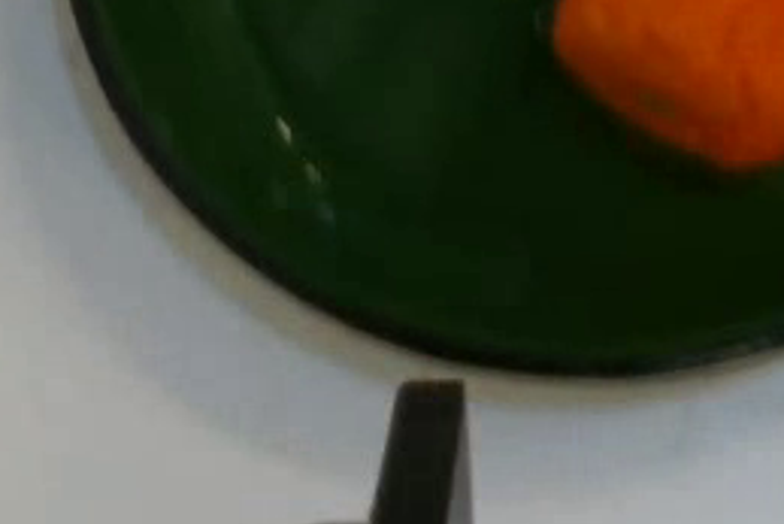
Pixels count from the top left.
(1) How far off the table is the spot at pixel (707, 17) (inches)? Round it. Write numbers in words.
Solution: Two inches
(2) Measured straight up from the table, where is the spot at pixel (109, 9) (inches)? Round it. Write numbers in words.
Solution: One inch
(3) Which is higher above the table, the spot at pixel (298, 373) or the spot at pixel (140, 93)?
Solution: The spot at pixel (140, 93)
